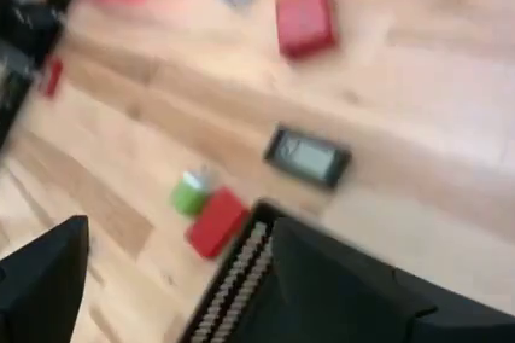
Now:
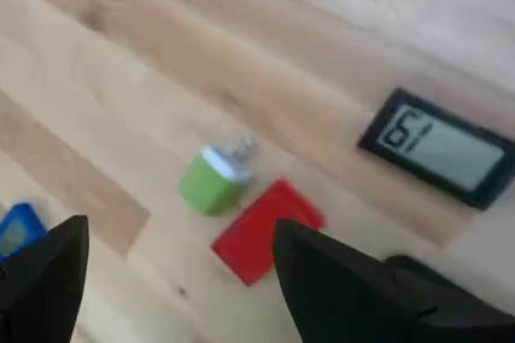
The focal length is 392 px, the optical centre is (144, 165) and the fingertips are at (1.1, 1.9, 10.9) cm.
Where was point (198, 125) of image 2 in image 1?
[186, 165]
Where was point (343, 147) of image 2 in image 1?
[261, 165]
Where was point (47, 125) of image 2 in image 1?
[99, 177]
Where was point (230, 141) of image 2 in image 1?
[199, 168]
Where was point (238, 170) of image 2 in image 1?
[203, 184]
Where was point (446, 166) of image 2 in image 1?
[308, 166]
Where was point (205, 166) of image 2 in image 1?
[184, 182]
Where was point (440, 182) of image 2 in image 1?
[308, 178]
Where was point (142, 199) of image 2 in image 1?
[150, 217]
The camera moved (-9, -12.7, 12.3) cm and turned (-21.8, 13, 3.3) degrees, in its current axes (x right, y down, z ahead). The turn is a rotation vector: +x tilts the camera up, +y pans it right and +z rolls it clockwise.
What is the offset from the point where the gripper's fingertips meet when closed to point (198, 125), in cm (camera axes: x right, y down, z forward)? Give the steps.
Same point in image 1: (186, 165)
Lens distortion: small
Corrected for the turn = (186, 165) rotated by (21.8, -13, -3.3) degrees = (91, 7)
Shift in y = 7 - 125 = -118 px
Pixels from centre = 7 - 165 = -158 px
Depth = (focal length × move down - pixels from centre × move ahead) / shift = (392 × (-12.7) - (-158) × 12.3) / (-118) = (-4978.4 - (-1943.4)) / (-118) = -3035 / (-118) = 25.7 cm
Right of the camera = (x - centre x) × depth / focal length = (198 - 144) × 25.7 / 392 = 3.5 cm
Down from the camera = (y - centre y) × depth / focal length = (125 - 165) × 25.7 / 392 = -2.6 cm
Offset = (right, down, depth) - fingertips = (3.5, -2.6, 25.7) - (1.1, 1.9, 10.9) = (2.4, -4.5, 14.8) cm
Is that point where the fingertips would close? no
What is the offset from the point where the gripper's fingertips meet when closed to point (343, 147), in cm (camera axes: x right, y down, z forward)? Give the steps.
Same point in image 1: (261, 165)
Lens distortion: small
Corrected for the turn = (261, 165) rotated by (21.8, -13, -3.3) degrees = (168, 6)
Shift in x = 168 - 343 = -175 px
Pixels from centre = 168 - 144 = 24 px
Depth = (focal length × move right - pixels from centre × move ahead) / shift = (392 × (-9) - 24 × 12.3) / (-175) = (-3528 - 295.2) / (-175) = -3823.2 / (-175) = 21.8 cm
Right of the camera = (x - centre x) × depth / focal length = (343 - 144) × 21.8 / 392 = 11.1 cm
Down from the camera = (y - centre y) × depth / focal length = (147 - 165) × 21.8 / 392 = -1.0 cm
Offset = (right, down, depth) - fingertips = (11.1, -1.0, 21.8) - (1.1, 1.9, 10.9) = (10.0, -2.9, 10.9) cm
Is that point where the fingertips would close? no
